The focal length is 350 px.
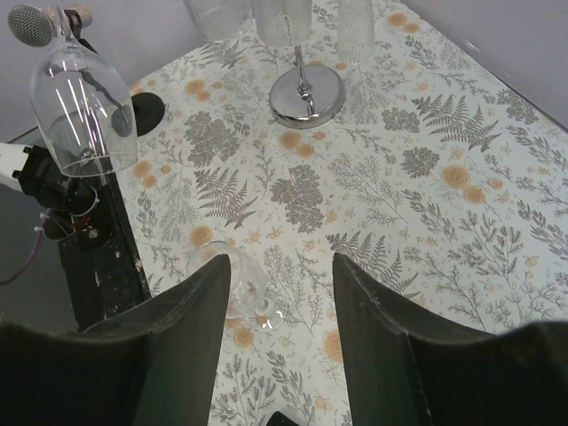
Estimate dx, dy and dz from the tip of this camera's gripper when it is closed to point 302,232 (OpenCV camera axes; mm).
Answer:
(30, 7, 412)

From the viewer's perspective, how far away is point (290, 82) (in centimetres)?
67.7

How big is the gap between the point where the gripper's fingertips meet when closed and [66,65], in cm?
25.9

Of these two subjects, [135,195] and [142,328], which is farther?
[135,195]

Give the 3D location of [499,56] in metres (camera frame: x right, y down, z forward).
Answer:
(0.376, -0.281, 0.603)

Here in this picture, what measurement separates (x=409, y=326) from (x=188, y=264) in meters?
0.526

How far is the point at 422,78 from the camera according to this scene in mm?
640

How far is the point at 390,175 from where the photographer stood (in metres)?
0.571

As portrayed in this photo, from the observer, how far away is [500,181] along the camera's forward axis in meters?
0.526

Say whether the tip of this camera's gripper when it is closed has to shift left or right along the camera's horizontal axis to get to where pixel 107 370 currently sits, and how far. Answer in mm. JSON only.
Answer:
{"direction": "left", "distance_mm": 24}

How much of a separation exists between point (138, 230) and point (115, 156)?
0.367 m

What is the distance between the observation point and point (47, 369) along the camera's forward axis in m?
0.040

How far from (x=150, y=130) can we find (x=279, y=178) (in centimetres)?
32.4

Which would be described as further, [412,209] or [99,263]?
[99,263]

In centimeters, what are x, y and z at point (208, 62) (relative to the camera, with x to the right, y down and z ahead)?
(-17.4, -35.2, 79.2)

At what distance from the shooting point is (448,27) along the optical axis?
672 mm

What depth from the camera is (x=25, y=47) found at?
701mm

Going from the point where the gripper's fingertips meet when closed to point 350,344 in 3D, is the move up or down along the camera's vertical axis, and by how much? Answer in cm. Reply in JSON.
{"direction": "down", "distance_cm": 2.1}

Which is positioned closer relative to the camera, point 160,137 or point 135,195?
point 135,195

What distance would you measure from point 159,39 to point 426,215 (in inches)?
28.00

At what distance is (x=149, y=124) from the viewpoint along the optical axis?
0.736 m

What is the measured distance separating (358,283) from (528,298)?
0.464 metres

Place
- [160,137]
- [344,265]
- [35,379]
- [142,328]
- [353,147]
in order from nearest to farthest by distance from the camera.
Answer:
[35,379], [142,328], [344,265], [353,147], [160,137]

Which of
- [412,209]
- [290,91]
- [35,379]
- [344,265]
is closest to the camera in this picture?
[35,379]

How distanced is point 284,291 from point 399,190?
242 mm

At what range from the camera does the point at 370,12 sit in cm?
47.3

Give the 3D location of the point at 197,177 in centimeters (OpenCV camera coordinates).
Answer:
(-16.3, -7.3, 65.5)
